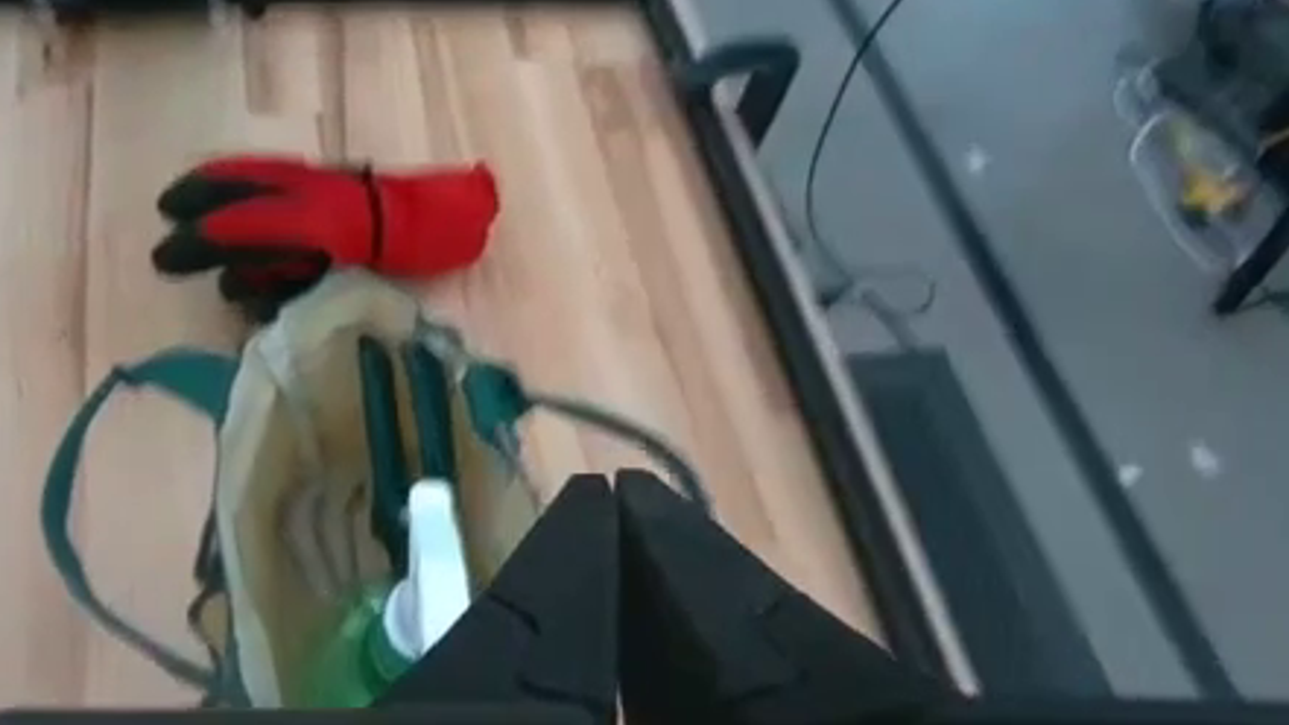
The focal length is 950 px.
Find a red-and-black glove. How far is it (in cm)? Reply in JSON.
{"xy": [279, 217], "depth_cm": 48.3}
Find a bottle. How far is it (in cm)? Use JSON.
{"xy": [401, 612], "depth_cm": 29.4}
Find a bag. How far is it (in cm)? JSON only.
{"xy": [311, 521], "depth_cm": 46.4}
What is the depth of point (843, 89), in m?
2.074
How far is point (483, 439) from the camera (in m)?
0.365
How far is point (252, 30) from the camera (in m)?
0.646
